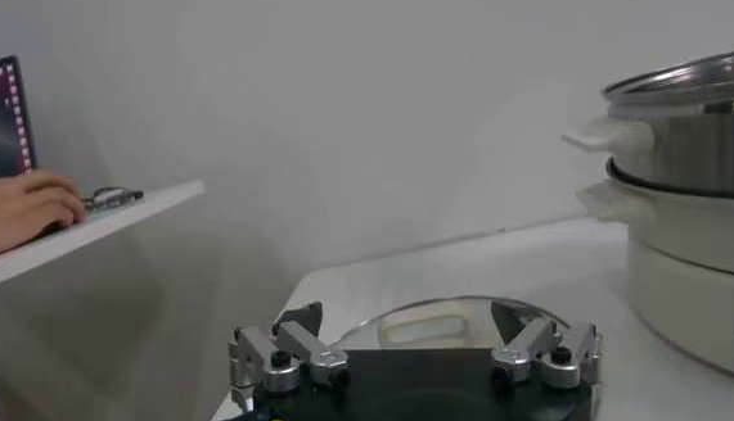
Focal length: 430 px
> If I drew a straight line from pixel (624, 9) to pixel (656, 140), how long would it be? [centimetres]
41.5
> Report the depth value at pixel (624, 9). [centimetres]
59.6
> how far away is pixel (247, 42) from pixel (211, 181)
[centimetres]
24.5
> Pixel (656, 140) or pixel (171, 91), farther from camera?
pixel (171, 91)
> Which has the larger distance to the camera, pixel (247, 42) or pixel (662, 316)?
pixel (247, 42)
